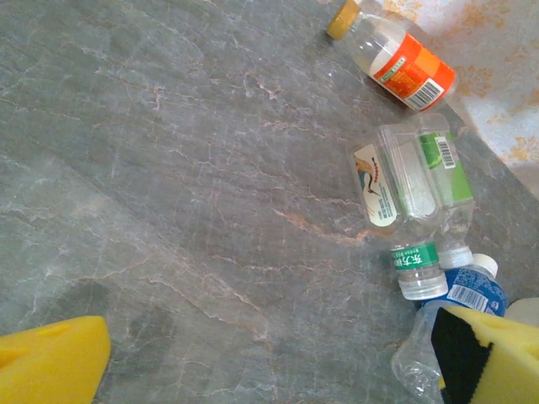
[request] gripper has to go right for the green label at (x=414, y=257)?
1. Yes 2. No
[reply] 1.
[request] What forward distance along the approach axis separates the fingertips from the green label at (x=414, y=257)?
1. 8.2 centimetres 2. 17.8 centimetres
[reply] 2.
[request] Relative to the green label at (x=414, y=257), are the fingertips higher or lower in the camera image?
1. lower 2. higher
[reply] 1.
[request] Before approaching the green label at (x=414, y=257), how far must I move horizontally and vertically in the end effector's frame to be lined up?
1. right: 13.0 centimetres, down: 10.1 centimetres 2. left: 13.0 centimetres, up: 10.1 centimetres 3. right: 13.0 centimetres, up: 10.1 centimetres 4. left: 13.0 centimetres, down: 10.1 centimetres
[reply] 1.
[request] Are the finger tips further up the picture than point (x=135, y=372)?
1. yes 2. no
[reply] 1.
